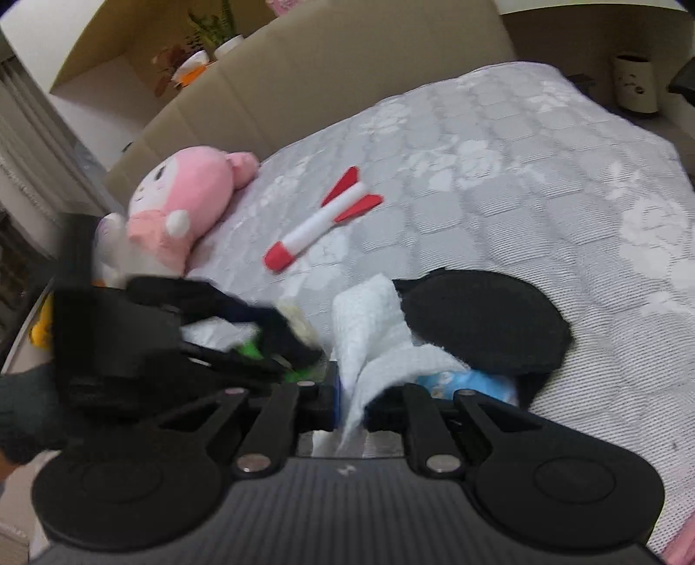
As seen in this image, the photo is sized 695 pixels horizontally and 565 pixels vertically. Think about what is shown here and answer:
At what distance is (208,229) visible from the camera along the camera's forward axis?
0.67 m

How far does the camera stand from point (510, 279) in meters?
0.24

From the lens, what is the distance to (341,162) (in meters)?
0.57

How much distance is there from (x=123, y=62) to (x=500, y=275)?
190.4 centimetres

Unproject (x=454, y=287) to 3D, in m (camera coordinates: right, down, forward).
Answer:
(0.082, -0.004, 0.241)

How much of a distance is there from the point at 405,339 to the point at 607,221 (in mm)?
245

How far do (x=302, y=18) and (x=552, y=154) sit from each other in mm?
673

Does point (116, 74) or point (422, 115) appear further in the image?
point (116, 74)

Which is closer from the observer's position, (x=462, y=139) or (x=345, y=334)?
(x=345, y=334)

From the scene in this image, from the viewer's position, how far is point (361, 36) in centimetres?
59.7

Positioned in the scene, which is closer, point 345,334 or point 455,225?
point 345,334

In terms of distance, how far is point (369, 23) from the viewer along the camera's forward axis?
0.57 metres

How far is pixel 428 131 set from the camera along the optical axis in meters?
0.49

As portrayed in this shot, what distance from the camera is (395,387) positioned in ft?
0.33

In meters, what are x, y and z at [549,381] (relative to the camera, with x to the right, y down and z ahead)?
(0.138, 0.060, 0.185)

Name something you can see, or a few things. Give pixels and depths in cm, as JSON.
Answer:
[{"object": "pink plush", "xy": [187, 195], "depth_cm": 58.6}, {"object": "white cloth", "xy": [369, 330], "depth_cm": 13.2}, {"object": "beige headboard", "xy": [347, 78], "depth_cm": 68.5}, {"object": "grey quilted bed cover", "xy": [521, 165], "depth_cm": 32.4}]

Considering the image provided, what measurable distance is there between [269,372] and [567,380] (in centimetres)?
19.5

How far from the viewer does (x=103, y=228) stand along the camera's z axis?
44.0 cm
